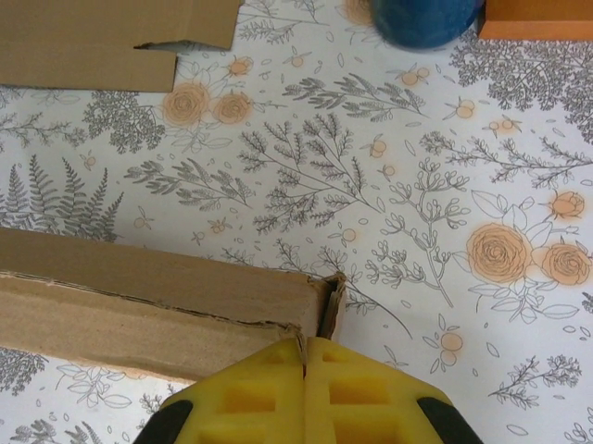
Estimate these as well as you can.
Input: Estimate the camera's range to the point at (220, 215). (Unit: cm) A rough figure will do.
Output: 27cm.
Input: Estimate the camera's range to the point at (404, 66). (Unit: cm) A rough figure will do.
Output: 28cm.
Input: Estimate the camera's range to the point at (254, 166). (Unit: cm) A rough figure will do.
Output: 28cm.
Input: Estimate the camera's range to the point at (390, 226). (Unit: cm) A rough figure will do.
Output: 25cm.
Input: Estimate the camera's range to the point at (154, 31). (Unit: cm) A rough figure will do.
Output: 31cm.
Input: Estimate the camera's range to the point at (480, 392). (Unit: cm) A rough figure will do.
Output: 22cm.
